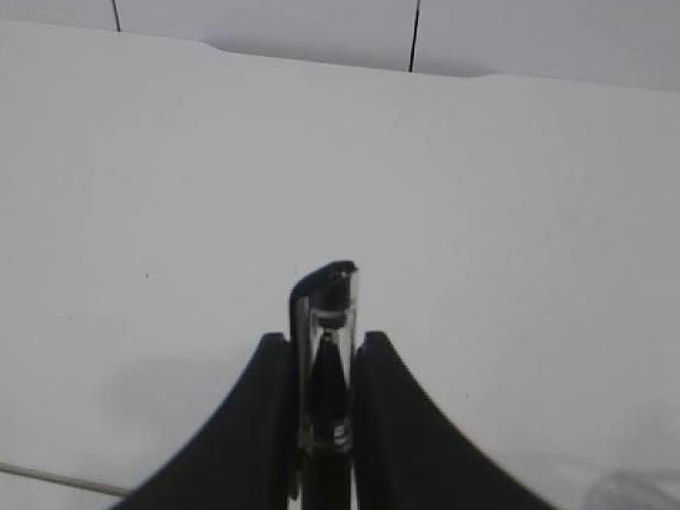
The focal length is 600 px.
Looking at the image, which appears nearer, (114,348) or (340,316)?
(340,316)

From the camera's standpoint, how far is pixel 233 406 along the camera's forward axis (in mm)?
90

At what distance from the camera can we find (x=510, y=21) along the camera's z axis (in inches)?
27.71

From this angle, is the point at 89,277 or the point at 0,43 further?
the point at 0,43

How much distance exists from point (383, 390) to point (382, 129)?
57.8 centimetres

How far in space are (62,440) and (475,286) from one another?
31.0cm

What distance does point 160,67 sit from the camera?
0.738 meters

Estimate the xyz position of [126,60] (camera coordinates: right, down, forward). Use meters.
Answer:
(-0.268, -0.245, 0.750)

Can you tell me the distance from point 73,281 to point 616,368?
406 mm

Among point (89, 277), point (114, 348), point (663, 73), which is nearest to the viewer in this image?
point (114, 348)

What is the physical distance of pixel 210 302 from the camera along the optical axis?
18.24 inches

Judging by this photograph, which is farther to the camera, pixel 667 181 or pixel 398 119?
pixel 398 119

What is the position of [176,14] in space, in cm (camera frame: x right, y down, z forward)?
(-21.0, -30.9, 76.4)

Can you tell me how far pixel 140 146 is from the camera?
0.615m

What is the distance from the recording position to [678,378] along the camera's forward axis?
16.80 inches

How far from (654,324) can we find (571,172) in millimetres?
191

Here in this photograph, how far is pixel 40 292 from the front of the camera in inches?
18.33

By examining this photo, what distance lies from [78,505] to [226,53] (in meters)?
0.581

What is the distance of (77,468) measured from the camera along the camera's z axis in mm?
366

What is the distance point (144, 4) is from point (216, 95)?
18.7 cm

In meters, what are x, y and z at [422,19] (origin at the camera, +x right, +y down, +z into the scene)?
(0.098, -0.282, 0.717)

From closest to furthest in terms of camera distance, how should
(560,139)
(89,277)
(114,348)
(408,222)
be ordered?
(114,348), (89,277), (408,222), (560,139)

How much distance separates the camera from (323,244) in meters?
0.514
